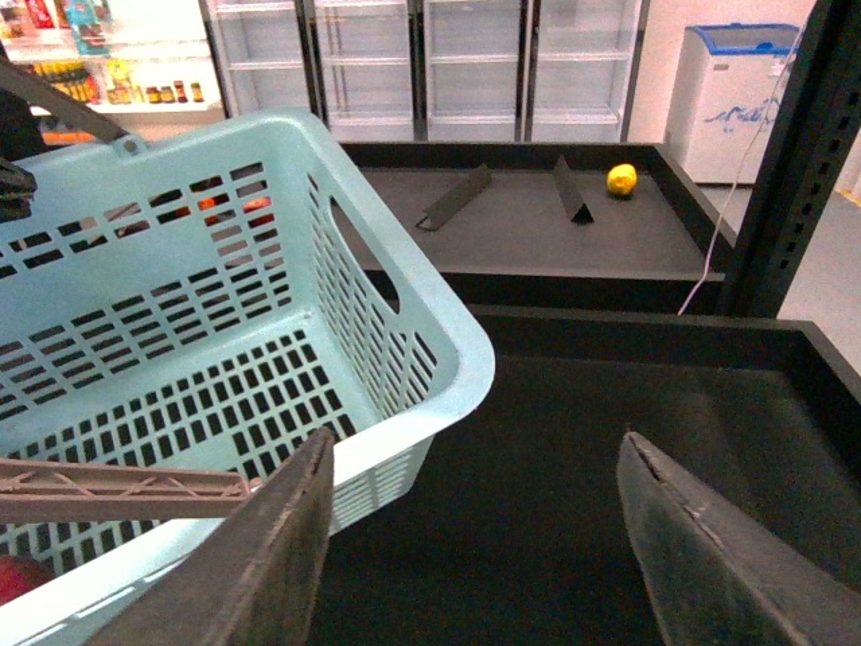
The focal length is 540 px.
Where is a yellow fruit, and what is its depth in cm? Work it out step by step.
Position in the image: (619, 179)
Opposite edges: (622, 163), (622, 198)
Size in pixels = 198 - 163 = 35 px
Real size ≈ 7.2 cm
Depth = focal length * real size / size in pixels = 540 * 7.2 / 35 = 111.1 cm
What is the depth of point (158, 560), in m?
0.194
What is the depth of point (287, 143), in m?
0.403
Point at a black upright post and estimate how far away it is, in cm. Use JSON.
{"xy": [801, 150], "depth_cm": 60.3}
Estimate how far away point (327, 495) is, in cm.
9.1
